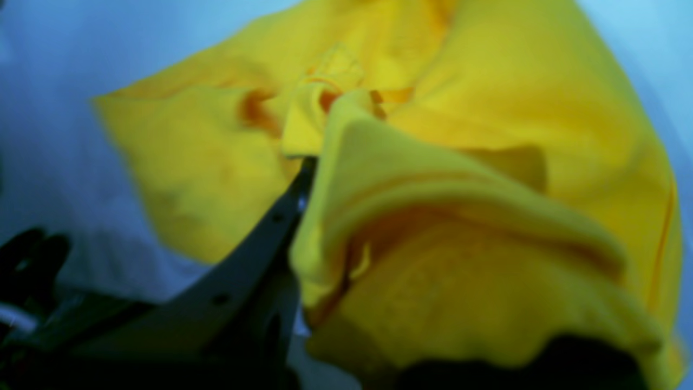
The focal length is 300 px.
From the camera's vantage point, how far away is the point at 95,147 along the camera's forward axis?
0.34 m

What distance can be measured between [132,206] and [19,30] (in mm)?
249

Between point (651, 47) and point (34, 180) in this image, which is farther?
point (34, 180)

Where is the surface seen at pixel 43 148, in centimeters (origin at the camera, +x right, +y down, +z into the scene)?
(-41.4, -6.4, 39.6)

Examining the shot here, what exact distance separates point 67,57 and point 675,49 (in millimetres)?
490

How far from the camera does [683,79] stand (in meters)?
0.13

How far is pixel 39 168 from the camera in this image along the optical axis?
0.42m

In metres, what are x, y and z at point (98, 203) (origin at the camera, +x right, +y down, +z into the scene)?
(-0.320, 0.010, 0.377)

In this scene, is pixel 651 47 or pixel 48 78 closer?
pixel 651 47

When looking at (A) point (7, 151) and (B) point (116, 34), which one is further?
(A) point (7, 151)

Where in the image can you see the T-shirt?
(487, 135)

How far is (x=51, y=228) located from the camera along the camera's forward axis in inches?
18.31

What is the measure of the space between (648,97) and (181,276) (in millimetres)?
406

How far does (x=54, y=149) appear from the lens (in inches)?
15.12

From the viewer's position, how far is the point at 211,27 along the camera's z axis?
0.728 ft

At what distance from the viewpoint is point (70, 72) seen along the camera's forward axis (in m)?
0.32

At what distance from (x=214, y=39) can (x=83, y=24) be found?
18.0cm

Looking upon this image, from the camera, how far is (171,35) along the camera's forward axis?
0.793ft
